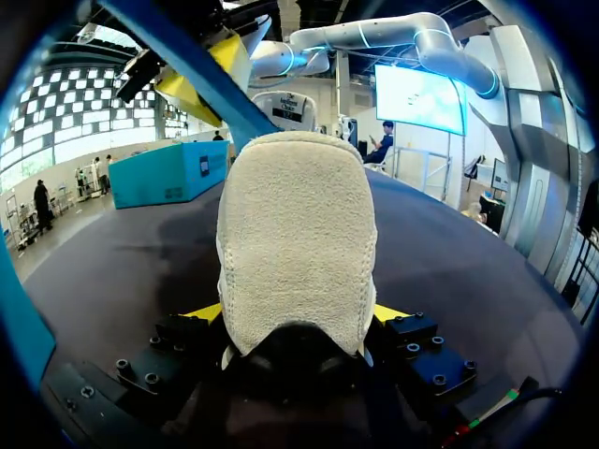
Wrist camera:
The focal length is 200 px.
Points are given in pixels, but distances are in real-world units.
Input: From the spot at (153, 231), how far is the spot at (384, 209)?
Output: 42.5 centimetres
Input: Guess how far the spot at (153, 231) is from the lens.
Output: 27.0 centimetres
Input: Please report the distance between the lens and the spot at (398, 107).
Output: 150.2 centimetres
